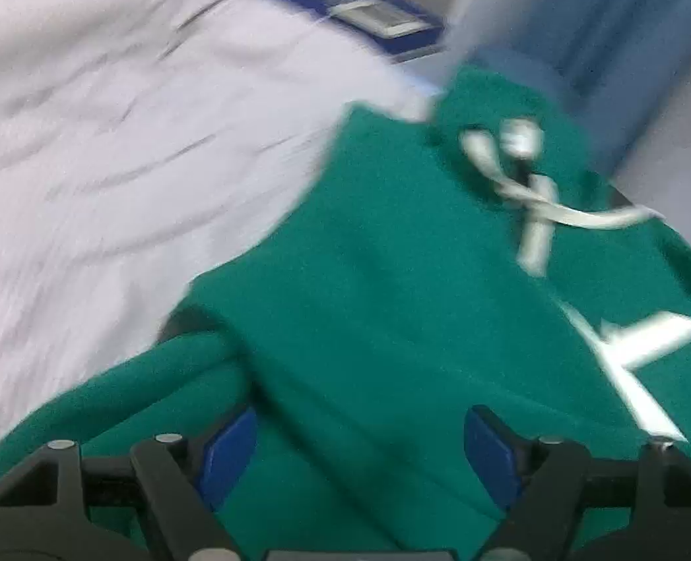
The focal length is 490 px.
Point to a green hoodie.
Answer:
[396,295]

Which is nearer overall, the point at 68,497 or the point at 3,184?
the point at 68,497

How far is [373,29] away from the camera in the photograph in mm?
833

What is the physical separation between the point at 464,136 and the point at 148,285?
0.846 ft

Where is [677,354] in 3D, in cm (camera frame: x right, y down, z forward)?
(23.9, 5.1, 29.3)

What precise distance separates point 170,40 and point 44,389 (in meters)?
0.359

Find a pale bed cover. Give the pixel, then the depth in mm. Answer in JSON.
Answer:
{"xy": [33, 163], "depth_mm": 297}

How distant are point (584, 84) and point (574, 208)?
4.983ft

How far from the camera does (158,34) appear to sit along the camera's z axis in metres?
0.406

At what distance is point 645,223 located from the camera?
40.2 centimetres

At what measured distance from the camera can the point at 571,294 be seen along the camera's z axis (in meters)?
0.326

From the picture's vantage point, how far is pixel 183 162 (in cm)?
33.9

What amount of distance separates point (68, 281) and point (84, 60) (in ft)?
0.799

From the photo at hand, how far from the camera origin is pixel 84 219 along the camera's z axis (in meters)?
0.279

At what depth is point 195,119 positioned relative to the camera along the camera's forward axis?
373 mm

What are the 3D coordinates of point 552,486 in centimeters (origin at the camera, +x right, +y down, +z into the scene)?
(3.7, 3.7, 7.7)

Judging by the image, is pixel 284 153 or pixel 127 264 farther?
pixel 284 153

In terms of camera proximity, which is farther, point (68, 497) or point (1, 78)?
point (1, 78)

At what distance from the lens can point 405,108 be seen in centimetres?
45.3
